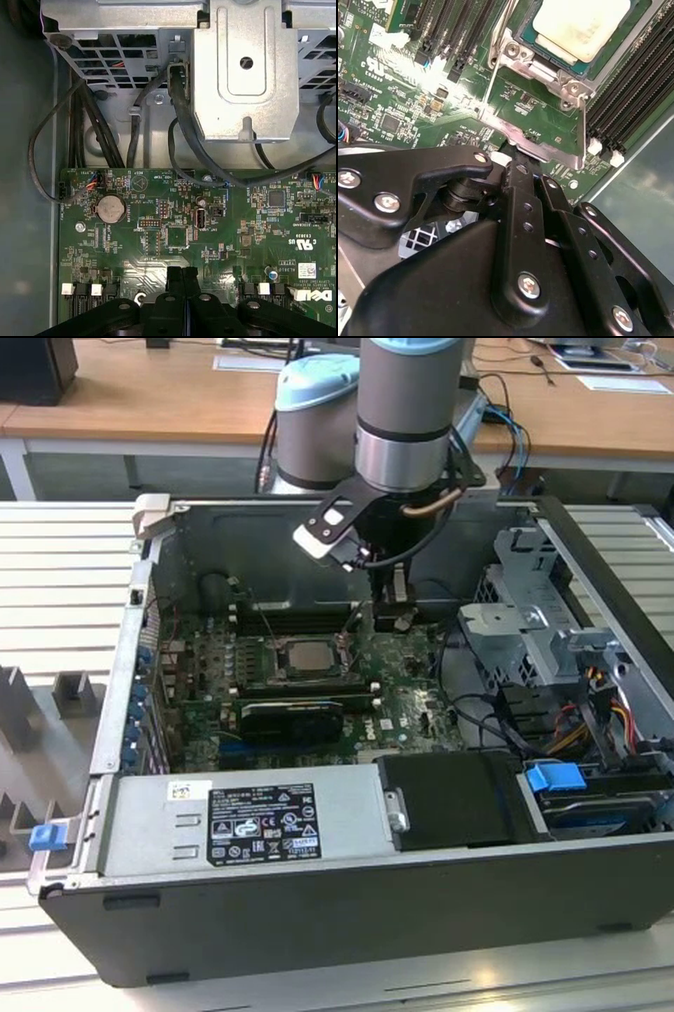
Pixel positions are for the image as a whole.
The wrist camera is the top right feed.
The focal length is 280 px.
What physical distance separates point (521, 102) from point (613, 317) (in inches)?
5.83

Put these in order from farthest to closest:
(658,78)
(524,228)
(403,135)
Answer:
(403,135)
(658,78)
(524,228)

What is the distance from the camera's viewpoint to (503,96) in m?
0.186

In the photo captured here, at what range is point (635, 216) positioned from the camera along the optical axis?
0.685ft

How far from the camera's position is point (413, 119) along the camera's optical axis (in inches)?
7.63

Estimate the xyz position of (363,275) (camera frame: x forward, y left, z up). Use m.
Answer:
(0.061, 0.032, -0.024)

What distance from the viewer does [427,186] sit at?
9.3 cm

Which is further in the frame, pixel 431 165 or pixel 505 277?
pixel 431 165

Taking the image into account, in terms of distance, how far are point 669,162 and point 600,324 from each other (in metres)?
0.145

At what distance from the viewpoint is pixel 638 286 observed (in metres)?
0.097

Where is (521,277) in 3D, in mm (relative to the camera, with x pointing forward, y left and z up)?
(64, -3, -25)

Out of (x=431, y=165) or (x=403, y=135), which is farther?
(x=403, y=135)

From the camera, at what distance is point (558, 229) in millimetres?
98

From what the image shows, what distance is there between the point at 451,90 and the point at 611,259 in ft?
0.454

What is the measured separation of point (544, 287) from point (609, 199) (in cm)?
16.4

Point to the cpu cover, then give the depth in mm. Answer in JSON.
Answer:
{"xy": [516, 133], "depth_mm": 187}

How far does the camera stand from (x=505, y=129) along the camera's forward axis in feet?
0.630

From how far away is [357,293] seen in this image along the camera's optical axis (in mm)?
60
